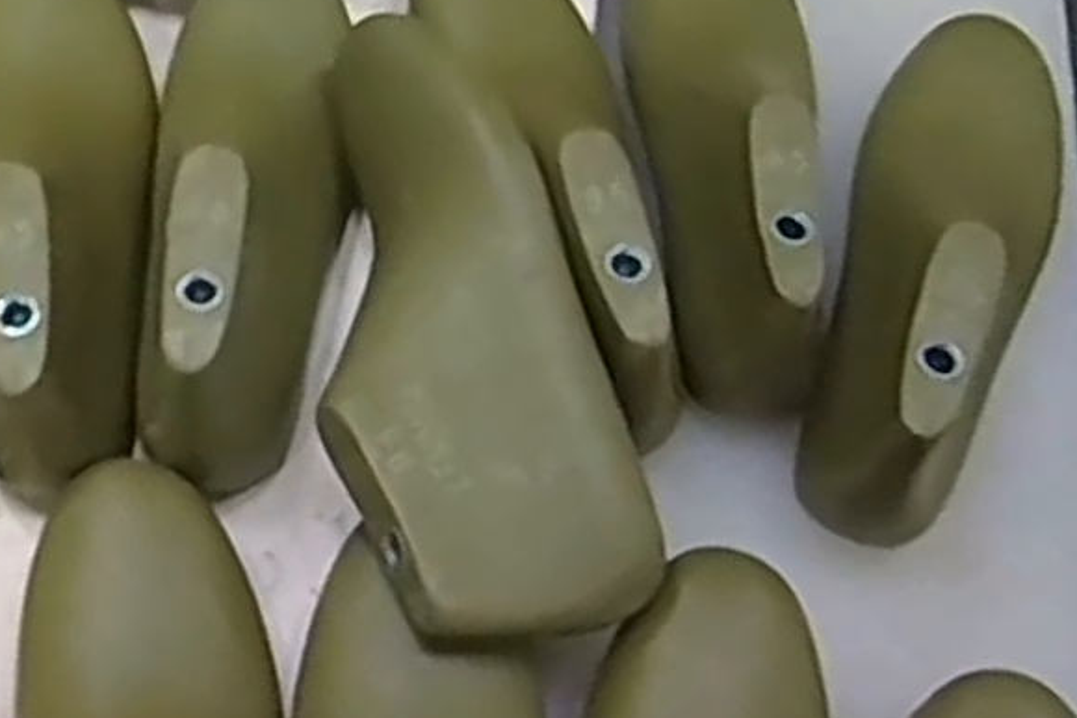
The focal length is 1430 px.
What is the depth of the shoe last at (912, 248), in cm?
57.2
